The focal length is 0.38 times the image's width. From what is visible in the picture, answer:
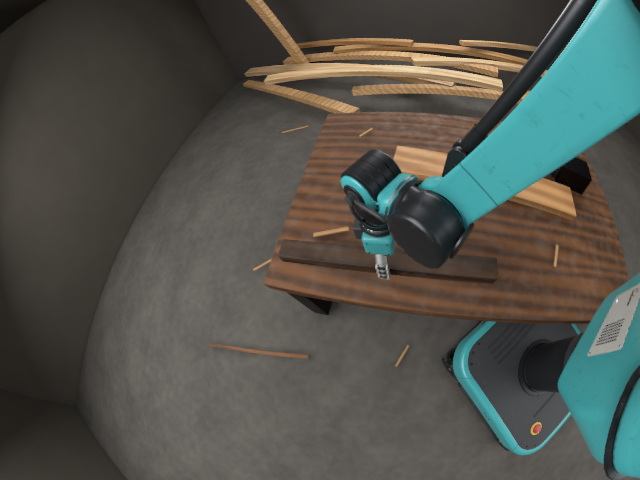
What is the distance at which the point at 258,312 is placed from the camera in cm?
112.0

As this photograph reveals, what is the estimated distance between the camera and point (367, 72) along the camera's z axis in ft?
4.873

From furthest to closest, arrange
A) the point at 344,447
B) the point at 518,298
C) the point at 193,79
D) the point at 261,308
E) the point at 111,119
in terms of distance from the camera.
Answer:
1. the point at 193,79
2. the point at 111,119
3. the point at 261,308
4. the point at 344,447
5. the point at 518,298

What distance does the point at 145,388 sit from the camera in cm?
104.2

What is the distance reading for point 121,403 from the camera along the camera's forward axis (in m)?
1.013

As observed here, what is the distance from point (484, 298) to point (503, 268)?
4.27 inches

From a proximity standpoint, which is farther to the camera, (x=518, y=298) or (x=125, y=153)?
(x=125, y=153)

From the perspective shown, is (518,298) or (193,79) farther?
(193,79)

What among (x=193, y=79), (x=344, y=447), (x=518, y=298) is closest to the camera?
(x=518, y=298)

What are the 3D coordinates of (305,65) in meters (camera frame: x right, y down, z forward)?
(-0.154, -1.854, 2.093)

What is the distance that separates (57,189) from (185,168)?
1298 millimetres

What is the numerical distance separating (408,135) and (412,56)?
1.608 meters

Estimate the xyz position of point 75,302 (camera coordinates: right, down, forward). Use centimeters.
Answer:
(-219.3, 56.1, 130.6)

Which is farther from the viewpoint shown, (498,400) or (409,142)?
(409,142)

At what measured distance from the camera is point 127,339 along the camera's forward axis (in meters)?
1.258

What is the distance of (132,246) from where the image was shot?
1729 millimetres

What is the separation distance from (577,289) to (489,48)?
2872 mm

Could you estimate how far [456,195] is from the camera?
0.696ft

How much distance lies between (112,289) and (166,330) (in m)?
0.979

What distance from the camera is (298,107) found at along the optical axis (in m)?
1.973

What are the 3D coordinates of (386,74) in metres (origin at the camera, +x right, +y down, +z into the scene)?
(0.492, -1.224, 1.443)

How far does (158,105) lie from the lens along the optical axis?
1.913m

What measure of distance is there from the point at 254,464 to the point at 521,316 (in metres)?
1.209
